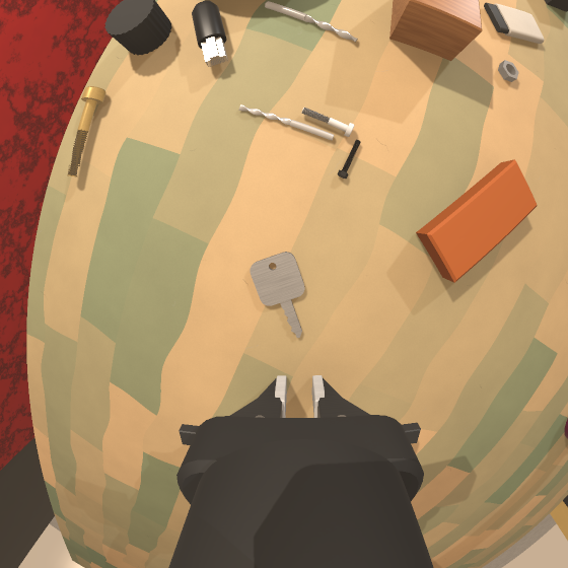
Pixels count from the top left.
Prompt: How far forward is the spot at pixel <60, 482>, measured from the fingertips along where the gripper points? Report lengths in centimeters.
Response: 1.0 cm

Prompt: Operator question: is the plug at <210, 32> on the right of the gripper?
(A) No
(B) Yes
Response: A

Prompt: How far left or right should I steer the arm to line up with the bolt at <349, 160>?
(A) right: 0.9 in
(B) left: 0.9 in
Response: A

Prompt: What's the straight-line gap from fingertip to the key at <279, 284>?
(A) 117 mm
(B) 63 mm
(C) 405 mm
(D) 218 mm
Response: B

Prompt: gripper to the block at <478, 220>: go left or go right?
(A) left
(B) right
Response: B

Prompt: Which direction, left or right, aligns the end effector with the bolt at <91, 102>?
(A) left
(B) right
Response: A

